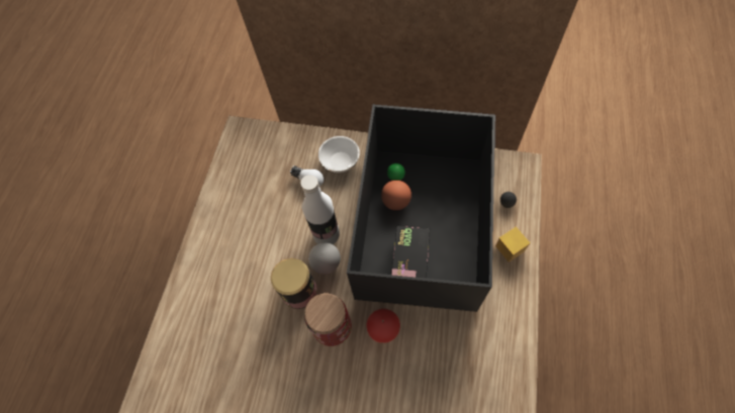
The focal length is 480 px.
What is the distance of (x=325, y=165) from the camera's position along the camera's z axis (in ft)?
3.72

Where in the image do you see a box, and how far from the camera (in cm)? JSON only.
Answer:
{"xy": [410, 251], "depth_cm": 97.0}

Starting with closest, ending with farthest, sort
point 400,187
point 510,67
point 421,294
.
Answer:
point 421,294, point 400,187, point 510,67

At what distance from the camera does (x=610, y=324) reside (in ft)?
5.14

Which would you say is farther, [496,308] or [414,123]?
[414,123]

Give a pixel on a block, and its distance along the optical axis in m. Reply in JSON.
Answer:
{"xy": [512, 243], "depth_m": 0.990}

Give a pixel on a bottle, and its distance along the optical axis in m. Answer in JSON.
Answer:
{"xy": [318, 212], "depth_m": 0.929}

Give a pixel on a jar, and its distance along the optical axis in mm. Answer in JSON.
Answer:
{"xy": [328, 319], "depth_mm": 869}

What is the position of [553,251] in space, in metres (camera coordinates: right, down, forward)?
(0.683, 0.167, 1.699)

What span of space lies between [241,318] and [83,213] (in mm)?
1213

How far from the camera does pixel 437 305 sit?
96.7 cm

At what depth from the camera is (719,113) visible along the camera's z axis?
194.0cm

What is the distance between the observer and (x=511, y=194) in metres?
1.05

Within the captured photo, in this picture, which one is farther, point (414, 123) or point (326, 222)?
point (414, 123)

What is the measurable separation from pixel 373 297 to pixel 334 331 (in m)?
0.13

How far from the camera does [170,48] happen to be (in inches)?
88.67

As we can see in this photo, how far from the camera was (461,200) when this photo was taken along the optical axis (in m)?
1.09

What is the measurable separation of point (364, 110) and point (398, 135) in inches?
17.91

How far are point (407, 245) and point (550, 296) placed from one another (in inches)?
34.94

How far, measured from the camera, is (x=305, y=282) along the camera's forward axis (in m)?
0.91

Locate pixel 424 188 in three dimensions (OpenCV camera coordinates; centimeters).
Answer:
(13.4, -4.2, 111.4)
